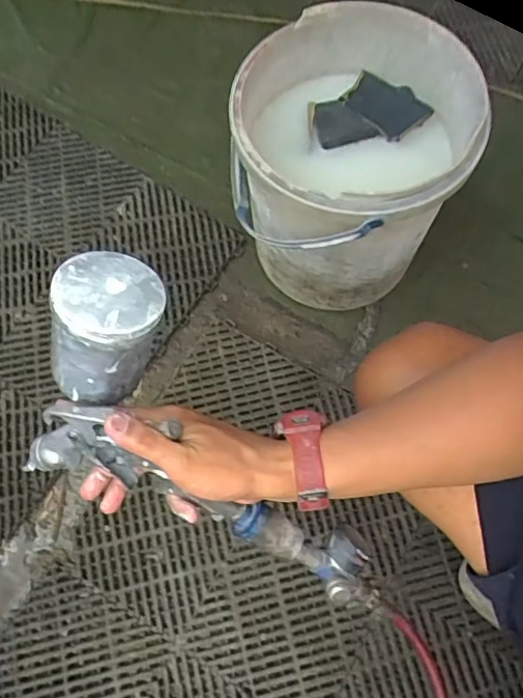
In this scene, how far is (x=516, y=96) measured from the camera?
92.2 cm

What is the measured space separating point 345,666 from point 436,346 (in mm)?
454

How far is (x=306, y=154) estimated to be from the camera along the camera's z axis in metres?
0.750

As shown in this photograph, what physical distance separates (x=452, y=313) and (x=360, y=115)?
1.127 feet

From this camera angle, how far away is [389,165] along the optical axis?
0.780 meters

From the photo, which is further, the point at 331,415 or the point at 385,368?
the point at 331,415

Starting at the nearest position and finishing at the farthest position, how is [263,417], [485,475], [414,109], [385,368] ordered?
1. [485,475]
2. [385,368]
3. [414,109]
4. [263,417]

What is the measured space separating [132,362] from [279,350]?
45.5 cm

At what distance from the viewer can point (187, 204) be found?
36.88 inches

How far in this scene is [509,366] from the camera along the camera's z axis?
0.423 m

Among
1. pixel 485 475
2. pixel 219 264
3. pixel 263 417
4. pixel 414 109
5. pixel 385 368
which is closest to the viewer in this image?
pixel 485 475

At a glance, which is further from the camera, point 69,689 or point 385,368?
point 69,689

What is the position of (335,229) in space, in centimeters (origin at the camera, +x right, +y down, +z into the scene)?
(8.3, -13.5, 66.4)

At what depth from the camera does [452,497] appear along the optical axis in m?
0.502

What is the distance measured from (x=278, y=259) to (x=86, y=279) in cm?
44.1

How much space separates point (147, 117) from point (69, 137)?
154mm

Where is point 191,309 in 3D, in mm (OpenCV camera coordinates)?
(-108, -60, 898)

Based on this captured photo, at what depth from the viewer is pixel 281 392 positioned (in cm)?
84.6

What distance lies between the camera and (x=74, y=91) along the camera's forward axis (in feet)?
3.392

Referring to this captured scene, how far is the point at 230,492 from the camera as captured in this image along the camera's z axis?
17.05 inches

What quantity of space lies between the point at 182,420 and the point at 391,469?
162 mm

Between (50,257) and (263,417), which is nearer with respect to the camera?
(263,417)

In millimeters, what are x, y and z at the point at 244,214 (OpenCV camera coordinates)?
(-22, -176, 762)
